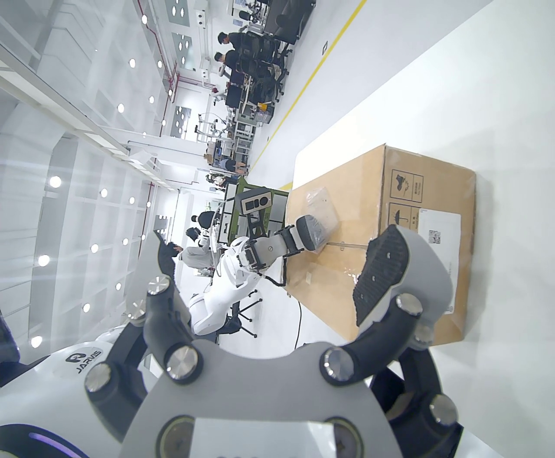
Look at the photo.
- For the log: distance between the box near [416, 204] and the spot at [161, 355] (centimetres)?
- approx 28 centimetres
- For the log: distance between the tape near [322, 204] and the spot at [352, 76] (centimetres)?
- approx 205 centimetres
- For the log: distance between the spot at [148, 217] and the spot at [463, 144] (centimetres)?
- approx 743 centimetres
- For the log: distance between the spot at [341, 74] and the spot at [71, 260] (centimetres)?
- approx 577 centimetres
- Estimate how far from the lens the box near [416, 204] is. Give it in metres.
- 0.24 metres, roughly.
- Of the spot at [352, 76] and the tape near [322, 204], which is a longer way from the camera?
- Farther: the spot at [352, 76]
